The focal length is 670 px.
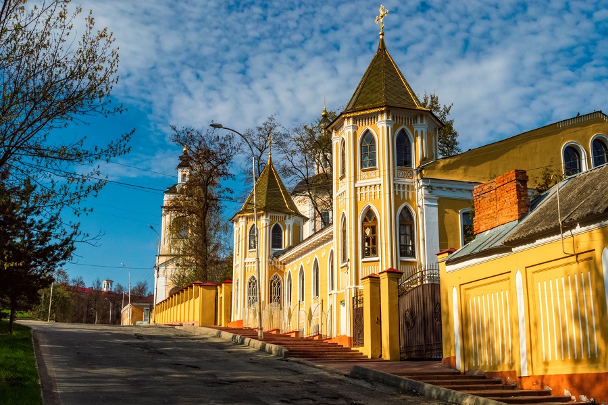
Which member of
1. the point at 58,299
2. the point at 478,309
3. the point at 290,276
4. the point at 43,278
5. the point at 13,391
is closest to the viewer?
the point at 13,391

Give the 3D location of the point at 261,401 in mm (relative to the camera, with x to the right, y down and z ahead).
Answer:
(-742, 3440, 11516)

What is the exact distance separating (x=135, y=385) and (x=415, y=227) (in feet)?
46.4

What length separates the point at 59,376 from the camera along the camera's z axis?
13461 millimetres

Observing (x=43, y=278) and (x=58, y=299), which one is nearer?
(x=43, y=278)

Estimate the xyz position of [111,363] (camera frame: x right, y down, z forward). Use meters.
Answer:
(-4.57, 3.82, 15.80)

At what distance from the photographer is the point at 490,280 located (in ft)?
46.1

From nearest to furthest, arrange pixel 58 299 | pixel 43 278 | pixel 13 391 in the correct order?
pixel 13 391 < pixel 43 278 < pixel 58 299

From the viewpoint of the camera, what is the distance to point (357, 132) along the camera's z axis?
25.7 metres

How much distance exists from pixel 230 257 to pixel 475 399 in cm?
3804

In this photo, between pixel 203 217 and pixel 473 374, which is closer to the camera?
pixel 473 374

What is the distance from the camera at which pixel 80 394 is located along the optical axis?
1157 centimetres

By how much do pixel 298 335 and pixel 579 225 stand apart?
800 inches

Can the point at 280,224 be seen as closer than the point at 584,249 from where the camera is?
No

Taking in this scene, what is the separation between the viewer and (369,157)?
2539 centimetres

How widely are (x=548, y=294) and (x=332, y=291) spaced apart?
15.3m

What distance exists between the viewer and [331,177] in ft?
136

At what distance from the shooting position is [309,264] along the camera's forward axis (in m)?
32.2

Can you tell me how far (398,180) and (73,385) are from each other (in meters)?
15.3

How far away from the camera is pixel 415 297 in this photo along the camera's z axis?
19484mm

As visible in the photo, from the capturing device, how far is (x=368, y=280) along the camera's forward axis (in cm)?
2030

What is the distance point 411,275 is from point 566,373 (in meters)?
10.2

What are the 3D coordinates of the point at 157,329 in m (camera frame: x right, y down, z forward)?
(-7.07, 6.12, 32.19)
